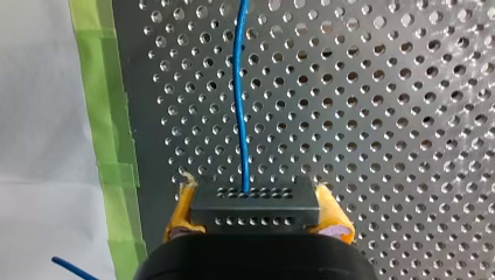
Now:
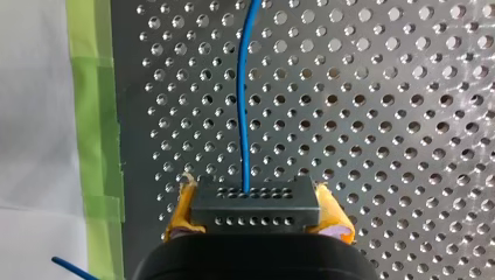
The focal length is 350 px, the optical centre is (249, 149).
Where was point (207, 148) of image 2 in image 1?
[212, 110]
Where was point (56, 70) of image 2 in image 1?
[61, 45]
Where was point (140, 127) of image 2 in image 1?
[147, 94]
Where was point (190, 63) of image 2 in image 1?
[189, 28]
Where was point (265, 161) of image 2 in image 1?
[267, 118]
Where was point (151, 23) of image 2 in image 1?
out of view
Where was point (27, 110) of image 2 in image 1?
[37, 86]
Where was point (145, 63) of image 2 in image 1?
[146, 31]
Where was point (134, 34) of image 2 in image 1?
[134, 3]
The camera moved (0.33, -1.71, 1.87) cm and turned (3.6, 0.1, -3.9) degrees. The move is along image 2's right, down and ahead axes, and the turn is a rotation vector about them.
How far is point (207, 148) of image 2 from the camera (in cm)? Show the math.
Same point in image 1: (212, 110)
Lens distortion: small
With the camera's turn undone = (212, 110) rotated by (-3.6, -0.1, 3.9) degrees = (214, 130)
Disparity in y = 130 - 148 = -18 px
Pixels from centre = 130 - 149 = -19 px
Depth = (focal length × move down - pixels from centre × move ahead) / disparity = (350 × (-1.71) - (-19) × 1.87) / (-18) = (-598.5 - (-35.53)) / (-18) = -562.97 / (-18) = 31.3 cm
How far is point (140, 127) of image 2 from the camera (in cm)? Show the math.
Same point in image 1: (147, 94)
Lens distortion: small
With the camera's turn undone = (147, 94) rotated by (-3.6, -0.1, 3.9) degrees = (150, 110)
Disparity in y = 110 - 127 = -17 px
Pixels from centre = 110 - 149 = -39 px
Depth = (focal length × move down - pixels from centre × move ahead) / disparity = (350 × (-1.71) - (-39) × 1.87) / (-17) = (-598.5 - (-72.93)) / (-17) = -525.57 / (-17) = 30.9 cm
